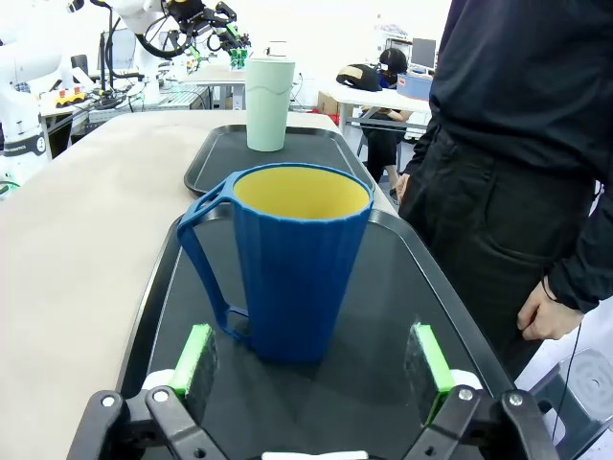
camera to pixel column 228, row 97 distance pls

In camera coordinates, pixel column 228, row 97 has a depth of 312 centimetres.

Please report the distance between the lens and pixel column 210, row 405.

Pixel column 210, row 405 is at a depth of 19 centimetres.

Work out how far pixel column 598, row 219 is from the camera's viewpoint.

The distance between the lens and pixel column 598, row 219 is 28 centimetres.

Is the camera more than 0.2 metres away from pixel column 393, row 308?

yep

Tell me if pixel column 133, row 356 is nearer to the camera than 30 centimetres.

yep

